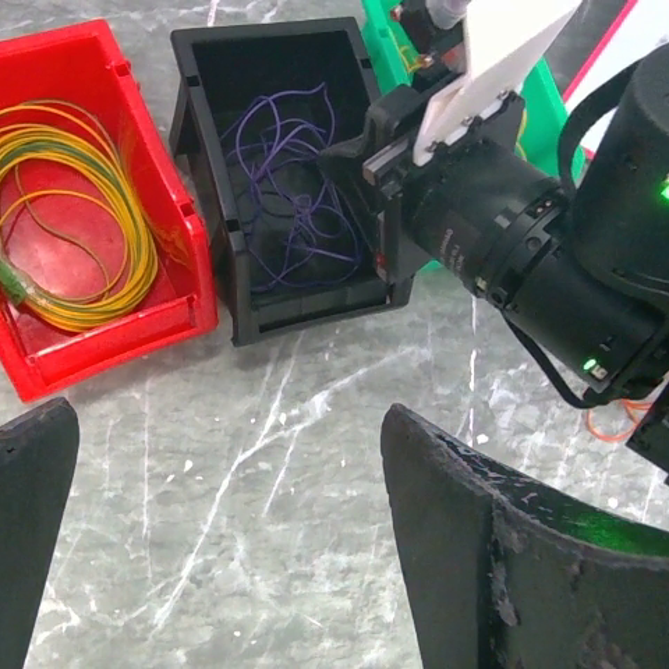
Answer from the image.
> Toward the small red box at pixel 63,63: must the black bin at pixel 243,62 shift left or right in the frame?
left
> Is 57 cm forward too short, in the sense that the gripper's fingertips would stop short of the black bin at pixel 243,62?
No.
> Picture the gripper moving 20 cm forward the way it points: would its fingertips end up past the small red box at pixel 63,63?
No.
